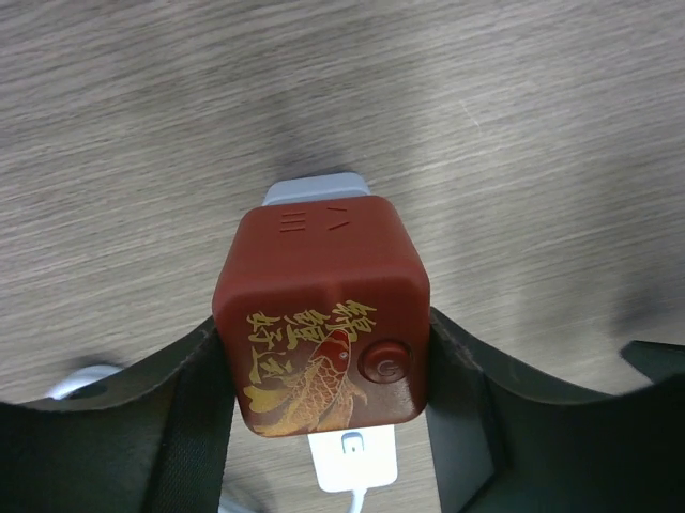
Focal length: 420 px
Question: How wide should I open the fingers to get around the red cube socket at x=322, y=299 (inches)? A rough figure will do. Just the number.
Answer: 2

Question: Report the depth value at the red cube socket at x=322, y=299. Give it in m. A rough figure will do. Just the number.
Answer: 0.10

